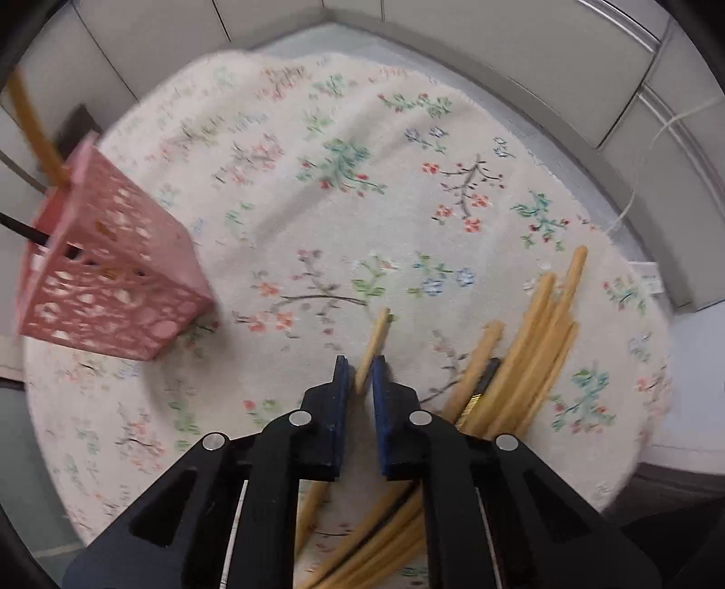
[INFO] the point at (346, 79) to the single wooden chopstick @ (375, 341) straight line: 9 inches
[INFO] measured depth of the single wooden chopstick @ (375, 341): 5 inches
[INFO] camera range to the point at (181, 348): 5 inches
[INFO] the point at (478, 434)/the point at (189, 154) closer to camera: the point at (478, 434)
[INFO] far object the point at (346, 79) vs the point at (412, 286): the point at (346, 79)
[INFO] estimated 3D distance, the point at (157, 359) to the point at (412, 286): 6 inches
[INFO] depth reading for the point at (466, 306): 5 inches
